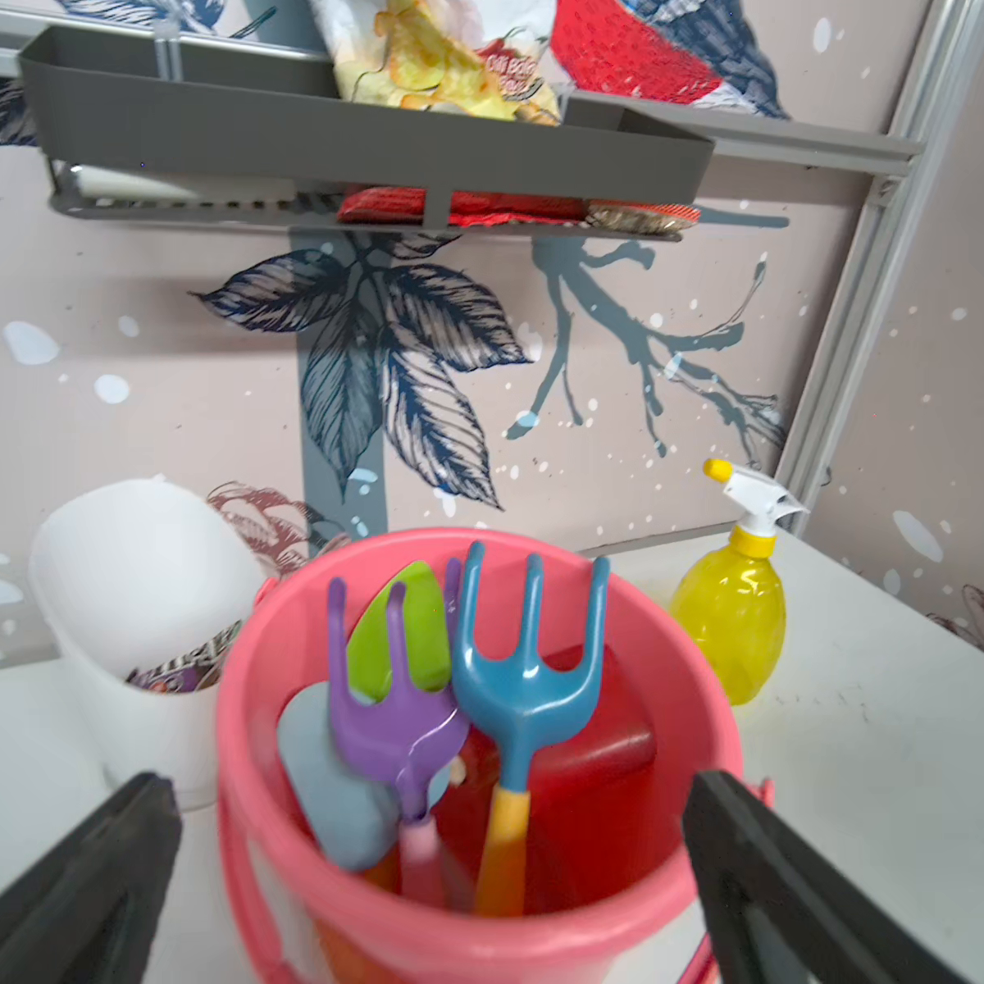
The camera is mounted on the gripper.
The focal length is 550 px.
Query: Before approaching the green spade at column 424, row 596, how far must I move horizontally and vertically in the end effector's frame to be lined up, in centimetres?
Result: left: 0.6 and down: 10.9
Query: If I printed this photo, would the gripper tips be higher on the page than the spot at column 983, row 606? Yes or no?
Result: No.
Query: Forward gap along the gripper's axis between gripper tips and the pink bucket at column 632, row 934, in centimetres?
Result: 2.1
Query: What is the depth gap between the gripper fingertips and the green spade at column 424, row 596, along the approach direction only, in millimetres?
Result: 190
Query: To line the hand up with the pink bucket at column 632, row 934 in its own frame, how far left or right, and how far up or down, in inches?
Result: right: 2.2 and down: 3.4
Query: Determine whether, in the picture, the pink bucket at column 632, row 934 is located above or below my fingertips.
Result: Below.
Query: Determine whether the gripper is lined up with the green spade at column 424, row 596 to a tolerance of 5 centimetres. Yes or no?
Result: No.
